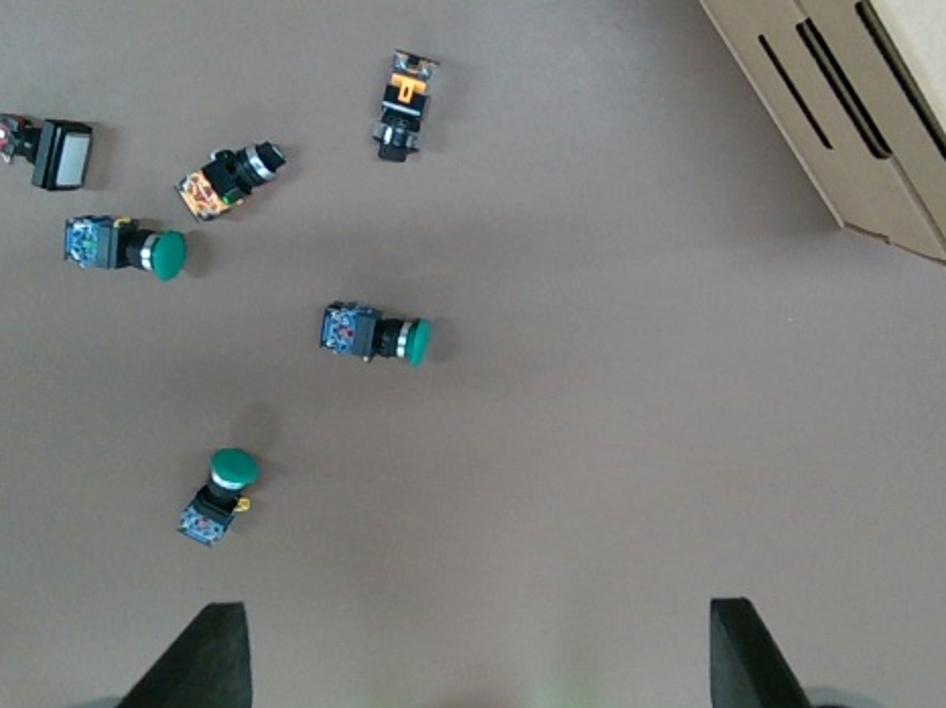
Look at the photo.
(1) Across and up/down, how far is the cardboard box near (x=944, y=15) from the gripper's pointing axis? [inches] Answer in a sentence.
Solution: The gripper should go 7.4 inches right and 6.8 inches up.
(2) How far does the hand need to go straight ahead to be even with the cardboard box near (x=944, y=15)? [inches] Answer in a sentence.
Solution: It's 7.3 inches.
